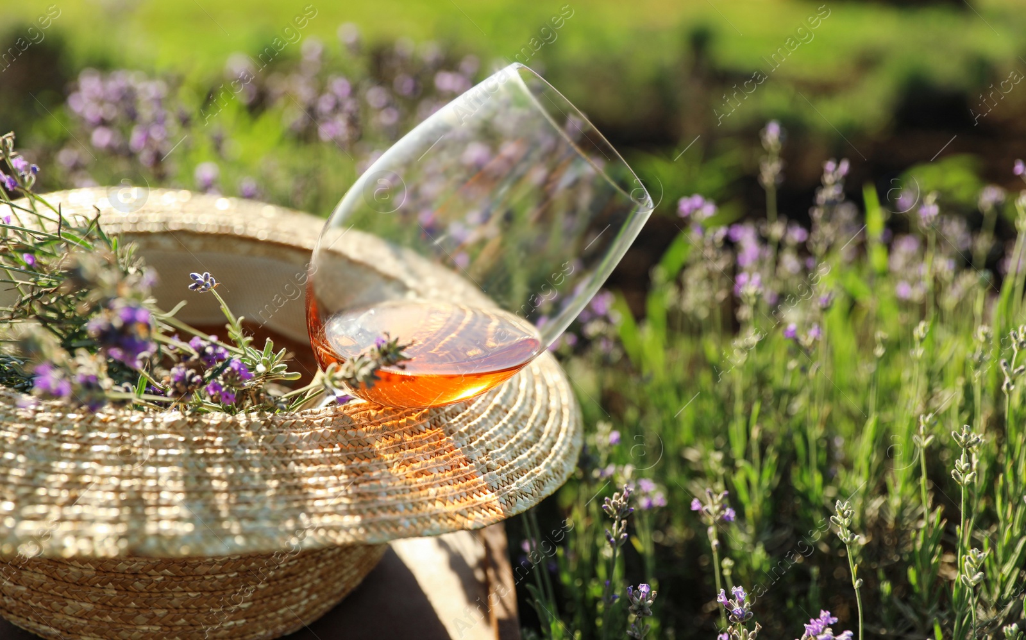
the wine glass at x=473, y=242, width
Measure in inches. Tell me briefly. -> Side to side, the width of the wine glass at x=473, y=242 is about 3.0 inches.
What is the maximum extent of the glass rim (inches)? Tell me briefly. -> The object referred to as the glass rim is roughly 2.4 inches long.
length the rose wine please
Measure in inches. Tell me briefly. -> The longest side of the rose wine is approximately 2.7 inches.
